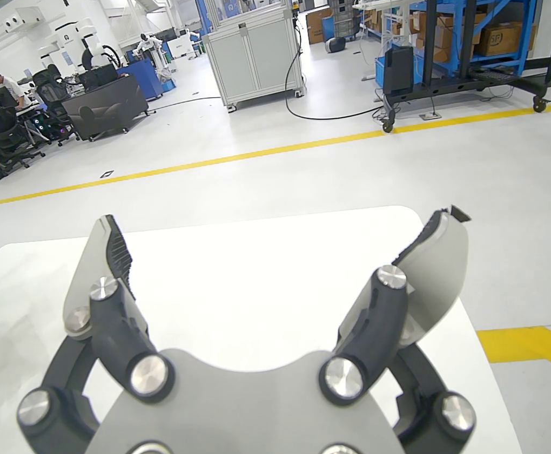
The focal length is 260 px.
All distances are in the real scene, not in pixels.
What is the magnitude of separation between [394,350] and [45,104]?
4.829 m

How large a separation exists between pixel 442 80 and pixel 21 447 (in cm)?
265.1

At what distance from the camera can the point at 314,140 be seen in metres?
1.982

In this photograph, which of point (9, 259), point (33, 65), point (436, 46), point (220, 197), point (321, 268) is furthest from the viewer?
point (33, 65)

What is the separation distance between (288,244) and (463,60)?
2.317 m

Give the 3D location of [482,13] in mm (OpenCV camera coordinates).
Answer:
(1640, -1651, 1796)

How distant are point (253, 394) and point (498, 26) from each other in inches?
120.01

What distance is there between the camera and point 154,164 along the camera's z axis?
2283 millimetres

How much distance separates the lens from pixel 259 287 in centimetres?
39.5

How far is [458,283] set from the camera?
8.1cm

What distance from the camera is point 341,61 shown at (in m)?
3.566

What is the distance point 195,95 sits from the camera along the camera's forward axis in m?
3.817

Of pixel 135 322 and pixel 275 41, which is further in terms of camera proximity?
pixel 275 41

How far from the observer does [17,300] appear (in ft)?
1.559

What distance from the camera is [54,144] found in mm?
3698

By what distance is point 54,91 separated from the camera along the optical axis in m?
3.066

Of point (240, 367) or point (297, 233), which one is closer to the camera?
point (240, 367)

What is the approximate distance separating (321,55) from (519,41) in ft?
9.273

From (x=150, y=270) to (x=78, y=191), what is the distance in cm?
244.8

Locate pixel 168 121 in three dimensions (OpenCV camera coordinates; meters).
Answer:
(-1.447, -1.400, 3.213)

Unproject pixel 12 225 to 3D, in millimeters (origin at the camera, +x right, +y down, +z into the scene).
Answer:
(-2345, 5, 2036)

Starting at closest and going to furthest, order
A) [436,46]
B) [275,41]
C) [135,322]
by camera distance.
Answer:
[135,322] → [436,46] → [275,41]

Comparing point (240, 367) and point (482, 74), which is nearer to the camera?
point (240, 367)
